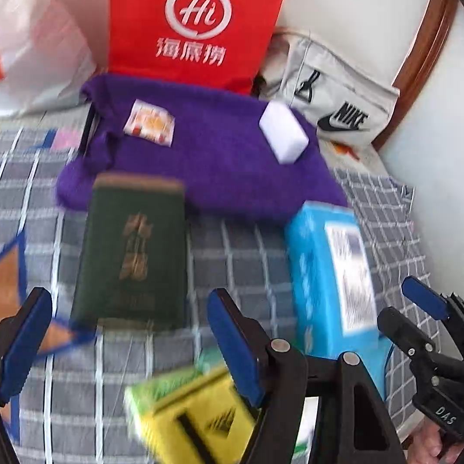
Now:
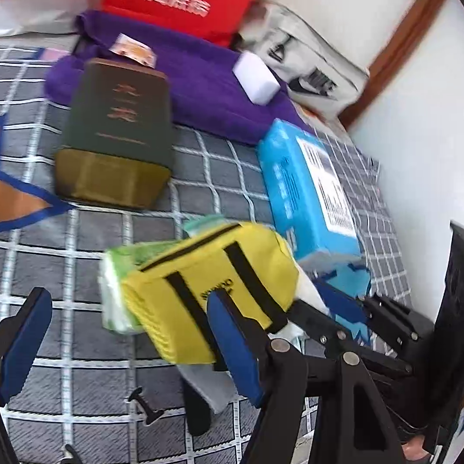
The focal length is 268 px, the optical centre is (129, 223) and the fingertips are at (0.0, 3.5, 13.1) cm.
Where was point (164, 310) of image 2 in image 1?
[172, 444]
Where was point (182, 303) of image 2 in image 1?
[188, 439]
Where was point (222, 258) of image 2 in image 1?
[226, 396]
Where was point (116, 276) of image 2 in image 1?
[136, 409]
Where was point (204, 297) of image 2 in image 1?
[208, 428]
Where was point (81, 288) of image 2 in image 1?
[110, 409]
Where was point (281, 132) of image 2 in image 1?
[309, 222]
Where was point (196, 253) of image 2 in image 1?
[203, 392]
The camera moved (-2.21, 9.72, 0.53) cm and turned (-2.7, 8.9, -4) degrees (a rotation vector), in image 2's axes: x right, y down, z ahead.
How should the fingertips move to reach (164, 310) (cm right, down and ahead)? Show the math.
Same point in image 1: (172, 444)
Lens distortion: too large to triangulate
Depth ≈ 13.3 cm
Right of the camera ≈ 1.8 cm
Down from the camera ≈ 4.5 cm
From the fingertips = (right, down, depth) - fingertips = (1.8, 4.5, 13.3) - (0.0, 3.5, 13.1) = (1.8, 1.0, 0.2) cm
If I closed now, would that point be between the fingertips? maybe
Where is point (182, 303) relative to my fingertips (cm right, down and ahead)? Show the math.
Same point in image 1: (188, 439)
Lens distortion: too large to triangulate
Depth ≈ 13.9 cm
Right of the camera ≈ 2.9 cm
Down from the camera ≈ 4.4 cm
From the fingertips = (right, down, depth) - fingertips = (2.9, 4.4, 13.9) - (0.0, 3.5, 13.1) = (2.9, 0.9, 0.8) cm
If I closed now, would that point be between the fingertips? maybe
